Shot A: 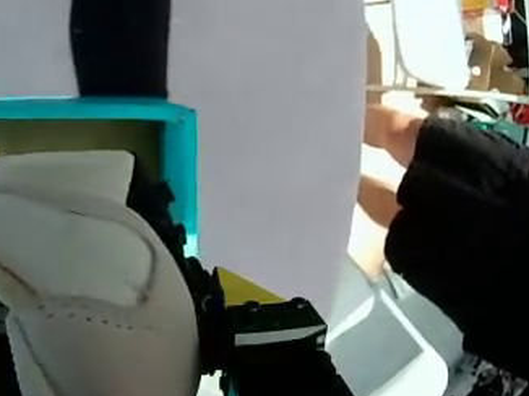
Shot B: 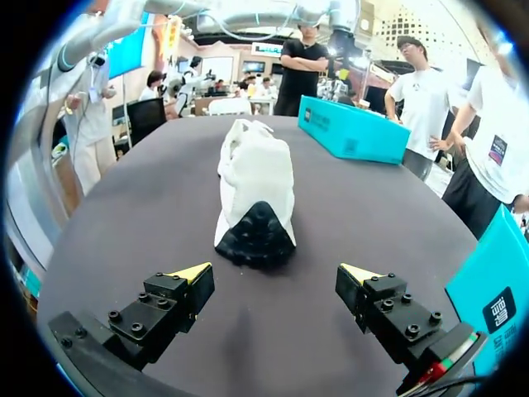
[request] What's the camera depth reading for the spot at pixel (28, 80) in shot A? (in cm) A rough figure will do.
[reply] 26cm
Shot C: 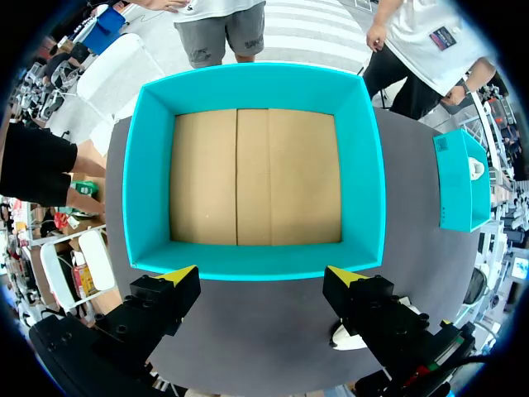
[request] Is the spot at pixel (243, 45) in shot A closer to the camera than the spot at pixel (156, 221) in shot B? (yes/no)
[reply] no
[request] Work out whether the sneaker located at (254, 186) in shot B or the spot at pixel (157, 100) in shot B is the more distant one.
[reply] the spot at pixel (157, 100) in shot B
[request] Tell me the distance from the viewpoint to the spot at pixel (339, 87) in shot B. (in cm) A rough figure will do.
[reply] 370cm
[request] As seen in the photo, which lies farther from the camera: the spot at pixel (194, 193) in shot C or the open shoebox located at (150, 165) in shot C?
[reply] the spot at pixel (194, 193) in shot C
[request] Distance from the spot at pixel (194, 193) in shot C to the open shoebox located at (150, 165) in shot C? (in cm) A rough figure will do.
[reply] 11cm
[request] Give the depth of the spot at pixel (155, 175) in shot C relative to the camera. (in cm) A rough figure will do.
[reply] 27cm
